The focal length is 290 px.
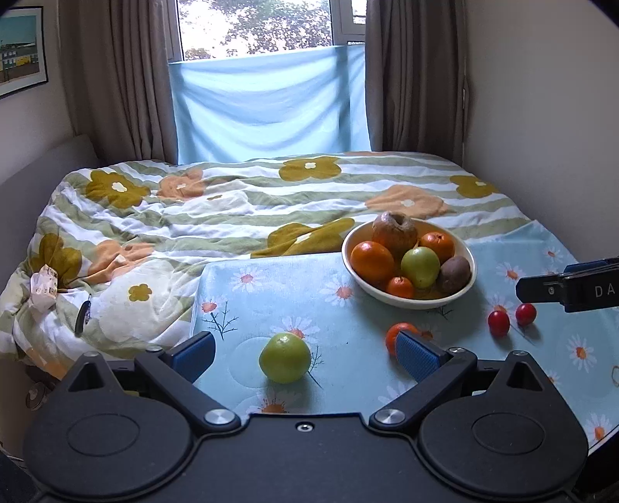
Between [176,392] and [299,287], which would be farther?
[299,287]

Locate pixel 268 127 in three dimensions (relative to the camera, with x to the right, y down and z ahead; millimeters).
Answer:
(-207, -795, 1488)

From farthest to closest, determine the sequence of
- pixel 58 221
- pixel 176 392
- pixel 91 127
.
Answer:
1. pixel 91 127
2. pixel 58 221
3. pixel 176 392

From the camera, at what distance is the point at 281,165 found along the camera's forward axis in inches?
47.63

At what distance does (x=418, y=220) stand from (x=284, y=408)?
356 mm

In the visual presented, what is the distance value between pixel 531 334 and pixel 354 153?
1.21 metres

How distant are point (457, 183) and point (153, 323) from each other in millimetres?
1190

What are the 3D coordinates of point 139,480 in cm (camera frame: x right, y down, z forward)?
(-3.1, 4.0, 3.6)

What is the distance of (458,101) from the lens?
1192mm

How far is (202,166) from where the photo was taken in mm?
1249

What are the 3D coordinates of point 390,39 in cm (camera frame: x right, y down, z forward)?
(43.6, -117.0, 107.7)

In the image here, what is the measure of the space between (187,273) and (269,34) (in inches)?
53.98

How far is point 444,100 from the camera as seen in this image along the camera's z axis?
1254mm

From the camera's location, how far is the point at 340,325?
345mm

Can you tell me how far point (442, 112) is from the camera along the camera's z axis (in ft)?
4.25

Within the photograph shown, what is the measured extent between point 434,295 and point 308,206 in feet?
2.15

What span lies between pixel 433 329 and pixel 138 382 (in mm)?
326

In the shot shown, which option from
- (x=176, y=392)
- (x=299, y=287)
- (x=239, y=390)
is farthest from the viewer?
(x=299, y=287)

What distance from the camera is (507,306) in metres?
0.33

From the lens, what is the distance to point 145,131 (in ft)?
4.16

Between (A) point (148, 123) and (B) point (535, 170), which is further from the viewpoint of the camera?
(A) point (148, 123)

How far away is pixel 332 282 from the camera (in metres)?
0.41
